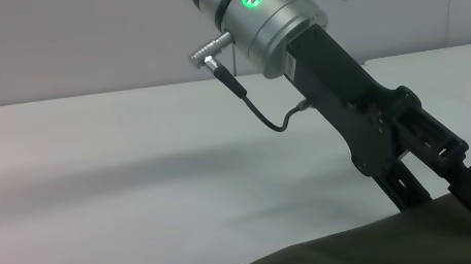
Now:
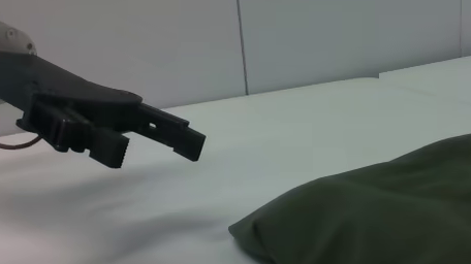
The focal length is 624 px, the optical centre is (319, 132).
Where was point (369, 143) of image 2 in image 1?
hidden
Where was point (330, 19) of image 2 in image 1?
[319, 4]
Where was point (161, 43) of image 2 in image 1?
[151, 22]
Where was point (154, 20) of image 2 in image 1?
out of view
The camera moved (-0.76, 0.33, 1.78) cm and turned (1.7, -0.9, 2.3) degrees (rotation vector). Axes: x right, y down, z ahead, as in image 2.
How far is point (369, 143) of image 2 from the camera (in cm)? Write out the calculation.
In image 1: hidden, so can't triangulate
Depth ≈ 65.6 cm
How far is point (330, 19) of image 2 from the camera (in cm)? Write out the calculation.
In image 1: (319, 4)
Lens distortion: small
Without the rotation = (319, 4) rotated by (-1.7, 0.9, -2.3) degrees = (324, 23)
Parallax in x = 324 − 330 = -6 px, too small to triangulate
Depth ≈ 94.9 cm
